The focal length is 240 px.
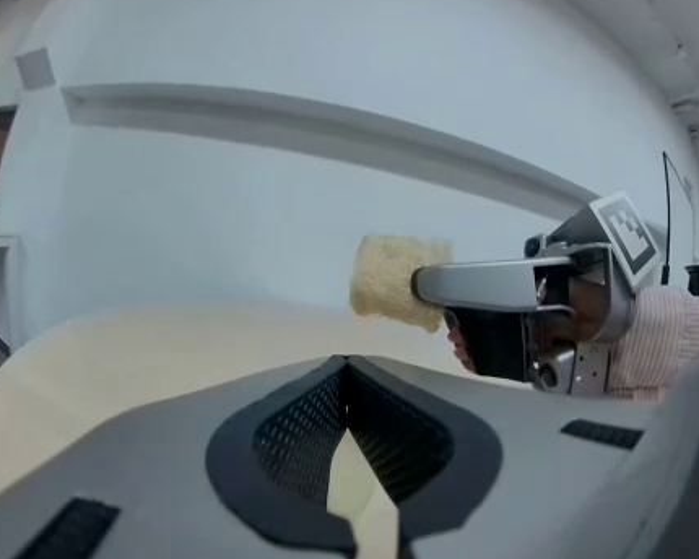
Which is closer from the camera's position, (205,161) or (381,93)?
(381,93)

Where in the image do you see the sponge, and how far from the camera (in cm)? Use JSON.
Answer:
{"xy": [397, 280], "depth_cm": 17.3}

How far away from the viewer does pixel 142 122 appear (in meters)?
0.751

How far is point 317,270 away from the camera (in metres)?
0.939

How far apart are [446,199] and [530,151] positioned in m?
0.442

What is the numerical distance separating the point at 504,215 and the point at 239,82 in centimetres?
125.1

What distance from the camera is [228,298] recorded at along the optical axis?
3.001ft

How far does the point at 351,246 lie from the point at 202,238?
1.938 feet

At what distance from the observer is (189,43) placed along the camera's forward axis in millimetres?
598

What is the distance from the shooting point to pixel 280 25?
62.7 centimetres

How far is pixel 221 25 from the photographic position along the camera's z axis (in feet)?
1.962

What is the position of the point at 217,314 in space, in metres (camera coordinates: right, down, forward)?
(-0.377, 0.110, 0.665)

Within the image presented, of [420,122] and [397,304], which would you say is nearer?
[397,304]

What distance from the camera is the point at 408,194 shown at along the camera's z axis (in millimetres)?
932

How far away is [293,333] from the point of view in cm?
67.5

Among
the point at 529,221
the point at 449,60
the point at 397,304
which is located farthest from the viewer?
the point at 529,221

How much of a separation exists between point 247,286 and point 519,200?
127.6 cm

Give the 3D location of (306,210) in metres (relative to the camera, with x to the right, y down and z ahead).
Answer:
(-0.166, -0.261, 0.898)
